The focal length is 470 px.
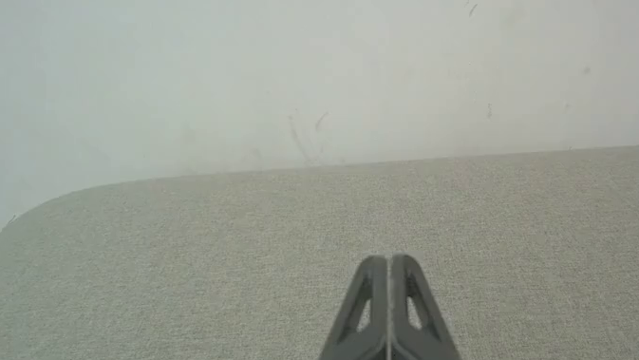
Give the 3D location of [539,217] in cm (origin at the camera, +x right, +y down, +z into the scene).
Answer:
(16.4, 2.8, 32.9)

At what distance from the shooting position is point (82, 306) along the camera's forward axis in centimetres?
35.8

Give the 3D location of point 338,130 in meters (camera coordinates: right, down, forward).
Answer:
(0.026, -0.065, 0.635)

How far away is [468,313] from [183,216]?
0.28 metres

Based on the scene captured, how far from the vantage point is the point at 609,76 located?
549 mm

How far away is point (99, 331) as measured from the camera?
33.1cm

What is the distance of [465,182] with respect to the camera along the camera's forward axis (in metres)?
0.40

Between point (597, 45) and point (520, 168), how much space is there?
0.26 metres

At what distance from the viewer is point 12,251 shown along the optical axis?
18.13 inches

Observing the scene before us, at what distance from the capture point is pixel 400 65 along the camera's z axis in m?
0.58

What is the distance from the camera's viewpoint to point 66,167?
71.1cm

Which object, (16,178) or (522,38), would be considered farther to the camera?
(16,178)

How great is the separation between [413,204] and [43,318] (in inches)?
11.01

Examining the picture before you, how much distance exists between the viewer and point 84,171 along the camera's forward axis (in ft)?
2.33

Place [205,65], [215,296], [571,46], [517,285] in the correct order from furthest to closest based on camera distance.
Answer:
[205,65] > [571,46] > [215,296] > [517,285]

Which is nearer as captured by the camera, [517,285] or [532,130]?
[517,285]

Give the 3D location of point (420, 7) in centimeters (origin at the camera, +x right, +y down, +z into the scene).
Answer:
(11.6, -20.1, 54.1)

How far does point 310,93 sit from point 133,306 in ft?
1.15

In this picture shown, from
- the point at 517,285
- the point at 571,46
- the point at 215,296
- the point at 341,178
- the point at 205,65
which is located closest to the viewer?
the point at 517,285

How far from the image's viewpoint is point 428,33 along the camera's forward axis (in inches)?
21.83

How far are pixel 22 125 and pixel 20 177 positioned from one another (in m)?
0.09

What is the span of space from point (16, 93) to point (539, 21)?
65.5 centimetres

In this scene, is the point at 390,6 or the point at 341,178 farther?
the point at 390,6
